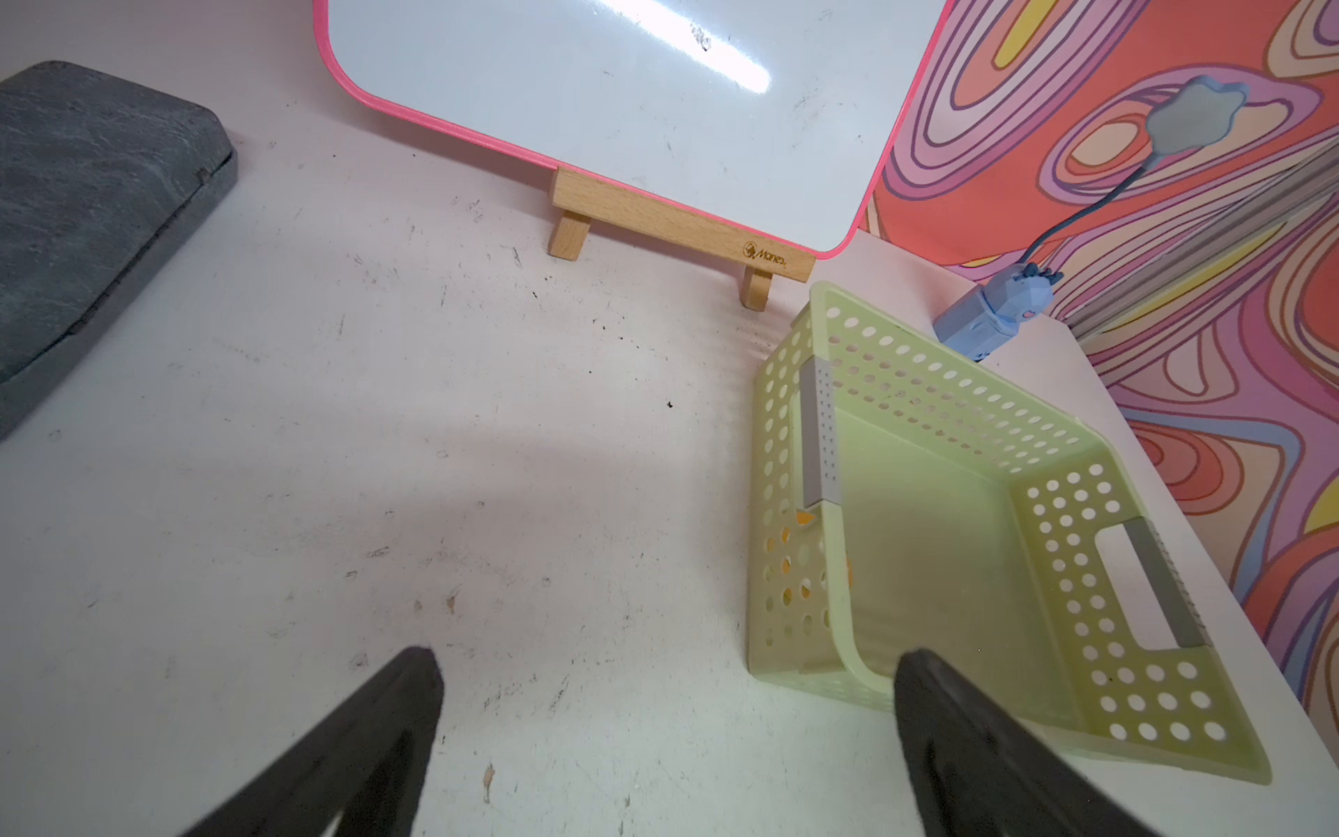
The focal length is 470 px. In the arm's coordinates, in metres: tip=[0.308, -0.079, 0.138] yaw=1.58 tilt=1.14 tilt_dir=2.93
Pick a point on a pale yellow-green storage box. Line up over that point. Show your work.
Pale yellow-green storage box: pixel (936, 495)
Where the gripper would land: (537, 723)
Error right in the image ≈ 0.288 m
Error up in the image ≈ 0.149 m
Image right, in the arm's axes = (cos(yaw), sin(yaw)) = (cos(1.58), sin(1.58)) = (-0.009, 1.000)
Image up, in the arm's axes = (-sin(yaw), cos(yaw)) = (-1.000, -0.009)
Move = error right × image right + error up × image up = 0.288 × (-0.009, 1.000) + 0.149 × (-1.000, -0.009) = (-0.152, 0.287) m
New position = tip + move = (0.308, -0.079) + (-0.152, 0.287) = (0.156, 0.208) m
Length of the move = √((-0.152)² + 0.287²) = 0.325 m
Already lined up (within 0.02 m)? 0.325 ≥ 0.02, so no
